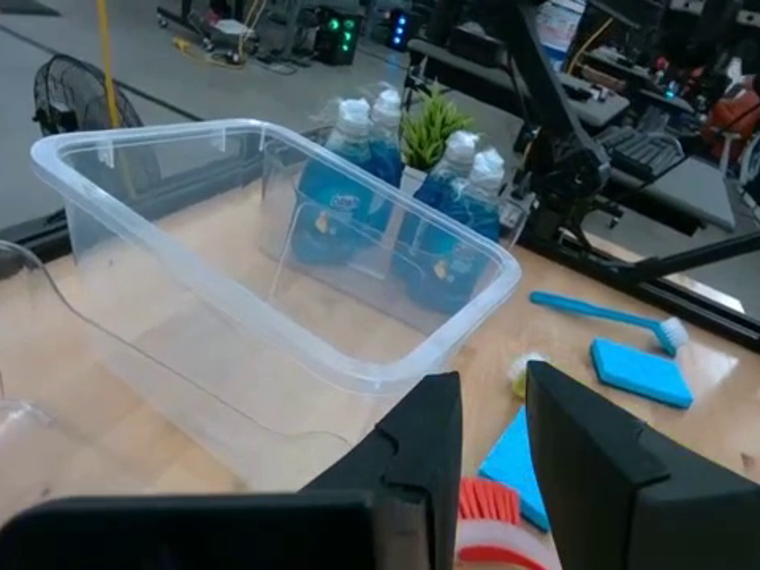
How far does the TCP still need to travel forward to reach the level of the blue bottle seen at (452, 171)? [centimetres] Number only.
41.2
